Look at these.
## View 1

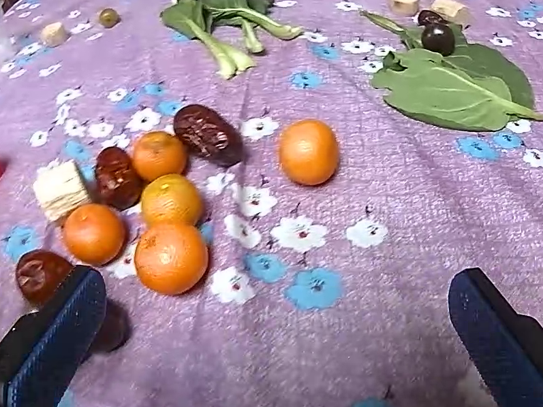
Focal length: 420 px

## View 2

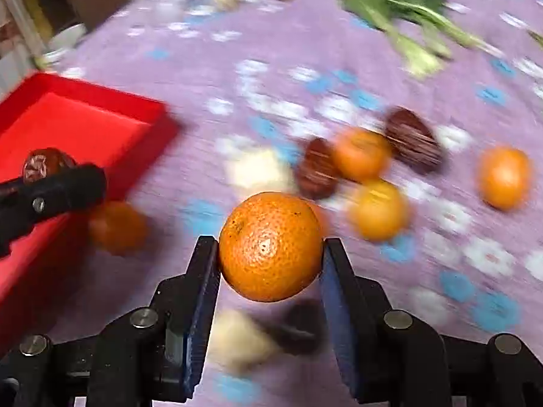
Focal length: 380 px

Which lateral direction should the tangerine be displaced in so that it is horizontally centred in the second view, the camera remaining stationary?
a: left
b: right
a
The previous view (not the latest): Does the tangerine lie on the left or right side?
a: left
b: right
a
